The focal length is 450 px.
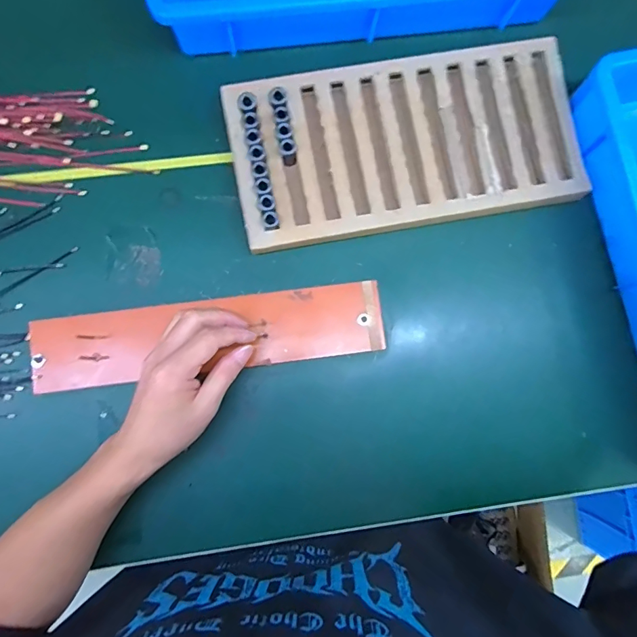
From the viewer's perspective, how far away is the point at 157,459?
0.383 m

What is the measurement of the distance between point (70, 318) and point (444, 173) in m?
0.405

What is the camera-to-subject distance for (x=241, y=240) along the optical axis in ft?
1.511

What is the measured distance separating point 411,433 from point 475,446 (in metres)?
0.070

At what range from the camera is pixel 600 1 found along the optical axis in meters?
0.558

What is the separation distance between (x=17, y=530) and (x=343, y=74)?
0.521 metres

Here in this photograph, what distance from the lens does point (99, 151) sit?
18.38 inches

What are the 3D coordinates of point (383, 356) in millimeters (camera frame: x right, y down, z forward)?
(67, 39, 462)

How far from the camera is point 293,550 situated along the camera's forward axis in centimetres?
40.2

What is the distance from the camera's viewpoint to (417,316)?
47.4 centimetres

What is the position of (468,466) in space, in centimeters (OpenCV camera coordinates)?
(15.6, 15.4, 46.6)

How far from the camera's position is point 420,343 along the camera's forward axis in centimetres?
47.0

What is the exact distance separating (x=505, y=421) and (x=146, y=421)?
0.357 metres

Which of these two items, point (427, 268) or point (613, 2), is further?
point (613, 2)

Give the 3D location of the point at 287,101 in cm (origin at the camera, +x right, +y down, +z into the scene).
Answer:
(-3.1, -22.0, 45.6)

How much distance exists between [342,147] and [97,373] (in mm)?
333

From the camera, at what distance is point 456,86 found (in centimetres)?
47.2

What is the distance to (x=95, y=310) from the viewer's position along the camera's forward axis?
1.477 ft

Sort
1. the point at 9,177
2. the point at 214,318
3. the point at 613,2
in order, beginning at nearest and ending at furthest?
the point at 214,318 → the point at 9,177 → the point at 613,2

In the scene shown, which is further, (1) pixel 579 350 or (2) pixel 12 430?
(1) pixel 579 350

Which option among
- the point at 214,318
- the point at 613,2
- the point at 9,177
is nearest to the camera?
the point at 214,318

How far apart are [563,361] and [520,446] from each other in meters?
0.102
